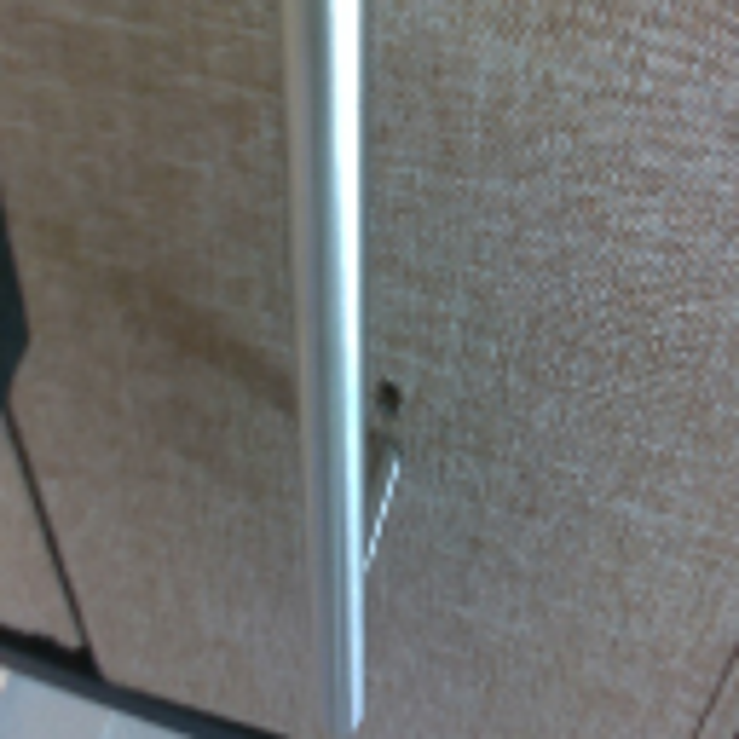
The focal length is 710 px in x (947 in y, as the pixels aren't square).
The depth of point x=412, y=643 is 180 mm.
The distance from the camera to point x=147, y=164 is 127 mm.
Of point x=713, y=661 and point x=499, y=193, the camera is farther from point x=713, y=661.
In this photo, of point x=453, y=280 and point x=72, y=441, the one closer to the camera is point x=453, y=280.
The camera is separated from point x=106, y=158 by 129 mm.
